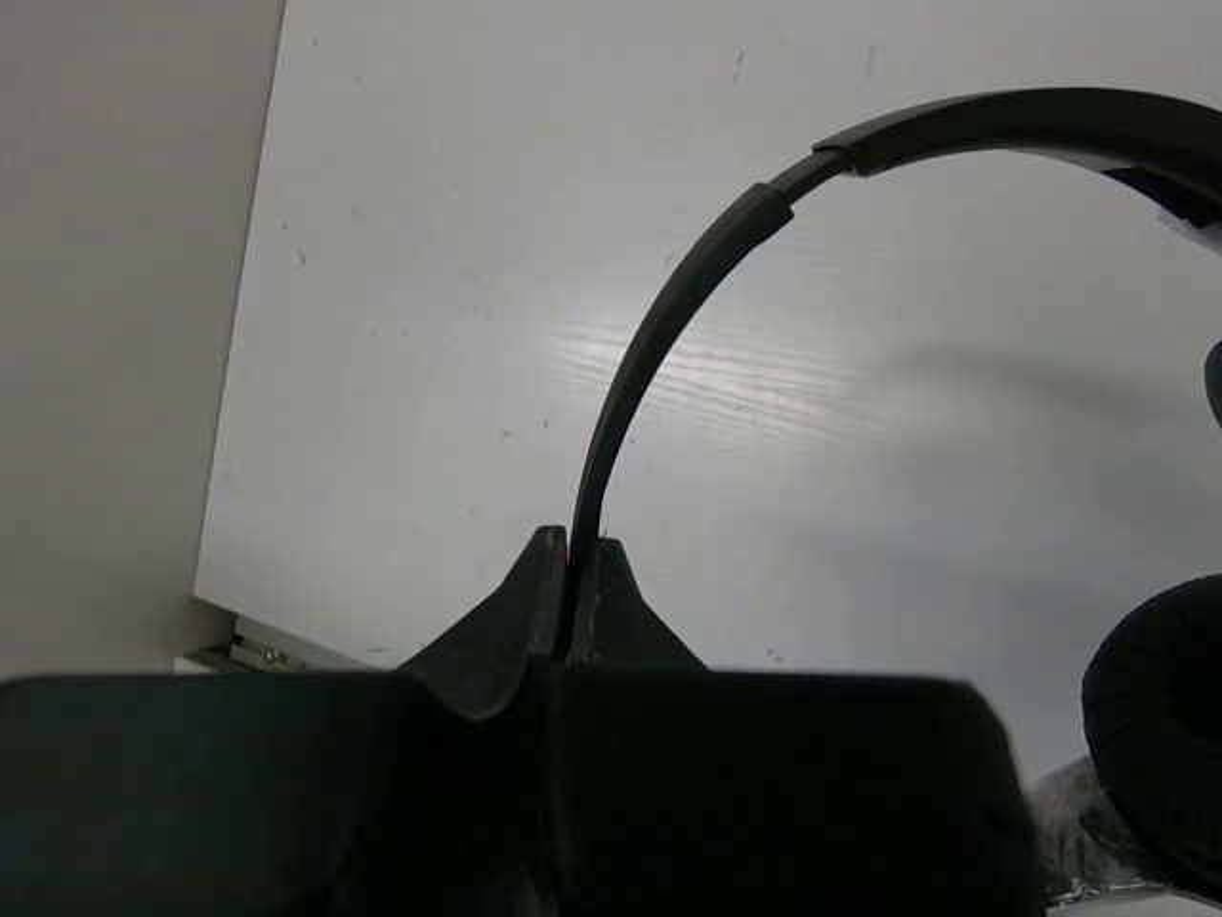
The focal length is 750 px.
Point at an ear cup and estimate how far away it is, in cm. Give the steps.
Position in the image: (1152, 686)
Endpoints: (1152, 598), (1152, 851)
Apparent size = 851 − 598 = 253 px
True size ≈ 5.2 cm
Distance from the camera = focal length × true size ÷ apparent size = 750 × 5.2 ÷ 253 = 15.4 cm
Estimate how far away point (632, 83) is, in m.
0.397
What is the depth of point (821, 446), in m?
0.369
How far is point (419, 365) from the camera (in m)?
0.445
